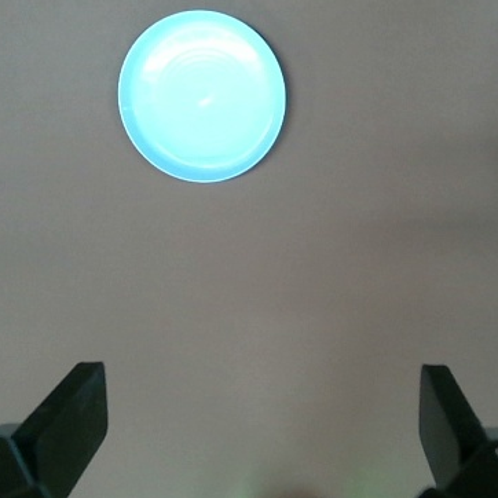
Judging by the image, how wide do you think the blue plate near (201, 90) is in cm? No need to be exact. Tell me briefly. I'd say 18 centimetres.
